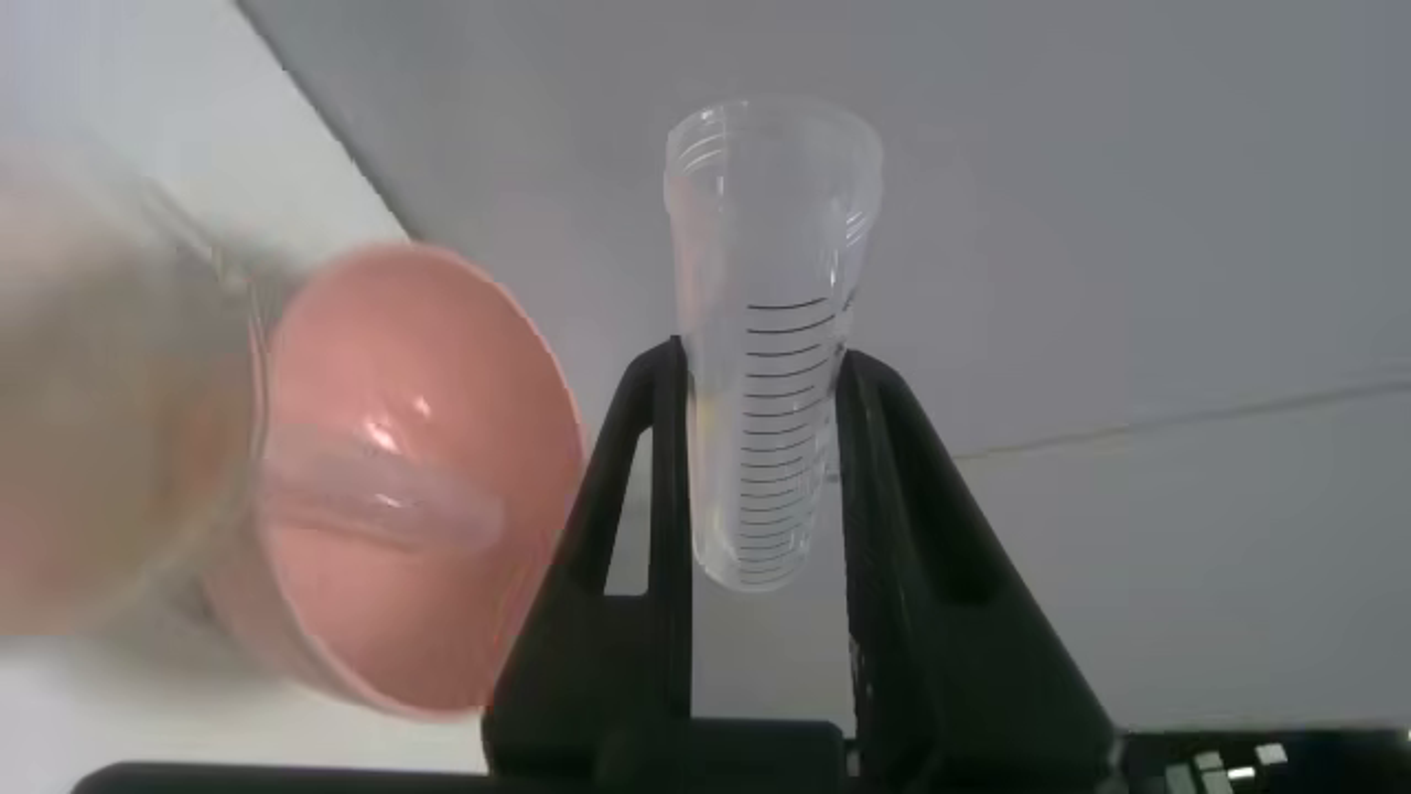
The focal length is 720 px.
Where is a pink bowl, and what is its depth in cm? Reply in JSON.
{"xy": [413, 367], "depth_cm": 26.5}
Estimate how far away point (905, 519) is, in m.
0.090
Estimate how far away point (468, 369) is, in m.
0.275
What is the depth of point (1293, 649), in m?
0.487
